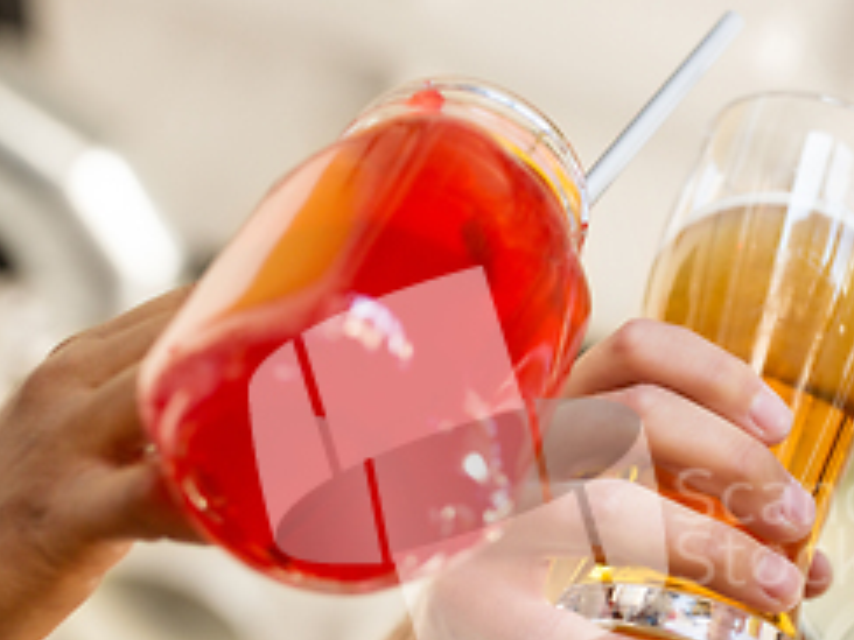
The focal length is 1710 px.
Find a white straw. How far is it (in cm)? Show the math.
Pixel: (659, 106)
Opposite edges: (589, 197), (740, 15)
Size in the image = sqrt((740 - 589)^2 + (197 - 15)^2) = 236 px
Physical size: about 5.4 cm
Distance from the camera = focal length * physical size / size in the image = 1710 * 5.4 / 236 = 39.1 cm
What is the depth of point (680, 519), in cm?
37.0
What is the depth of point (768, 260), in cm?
41.3
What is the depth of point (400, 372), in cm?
31.0
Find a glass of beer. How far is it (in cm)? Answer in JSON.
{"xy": [799, 326], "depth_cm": 41.0}
